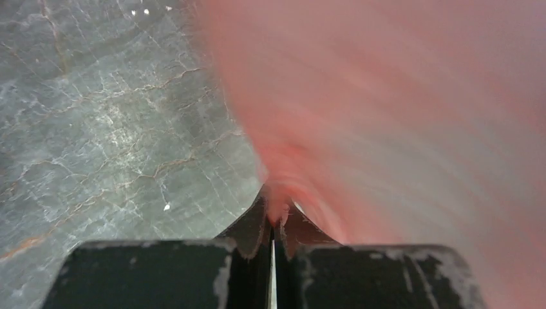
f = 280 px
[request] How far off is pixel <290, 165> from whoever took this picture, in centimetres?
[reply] 23.8
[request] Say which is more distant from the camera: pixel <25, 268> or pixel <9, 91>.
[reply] pixel <25, 268>
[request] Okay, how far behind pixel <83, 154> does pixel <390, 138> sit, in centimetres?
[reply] 7.9
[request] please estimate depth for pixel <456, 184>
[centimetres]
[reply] 27.9
